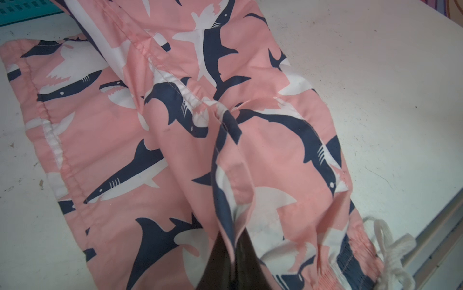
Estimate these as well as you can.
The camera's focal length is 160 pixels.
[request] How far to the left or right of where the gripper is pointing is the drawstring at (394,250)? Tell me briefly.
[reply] 6 inches to the right to line up with the drawstring at (394,250).
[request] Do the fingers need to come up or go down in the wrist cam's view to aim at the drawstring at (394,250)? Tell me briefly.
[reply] In the picture, down.
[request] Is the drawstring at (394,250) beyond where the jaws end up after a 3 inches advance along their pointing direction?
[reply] no
